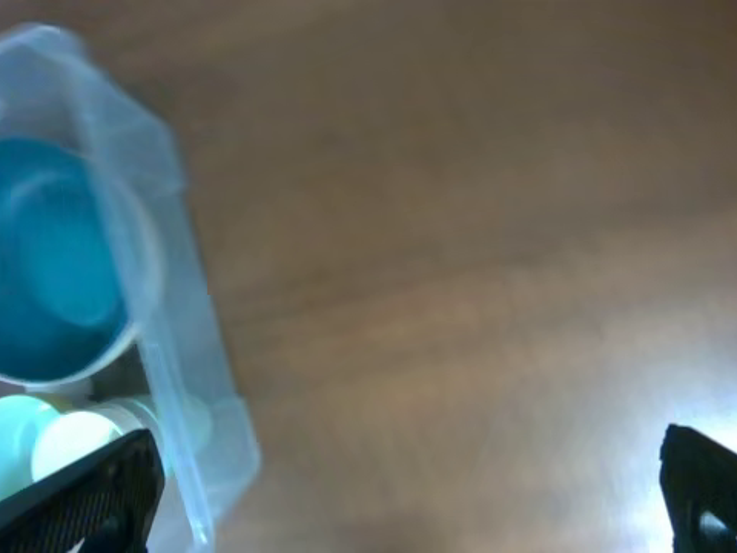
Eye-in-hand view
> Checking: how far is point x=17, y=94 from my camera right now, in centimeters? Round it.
40 centimeters
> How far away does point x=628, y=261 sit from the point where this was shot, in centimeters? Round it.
40 centimeters
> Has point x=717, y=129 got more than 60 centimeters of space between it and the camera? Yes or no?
No
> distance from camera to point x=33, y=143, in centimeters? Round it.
41 centimeters
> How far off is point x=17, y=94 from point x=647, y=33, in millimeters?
510 millimeters
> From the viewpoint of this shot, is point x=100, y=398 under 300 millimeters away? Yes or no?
No
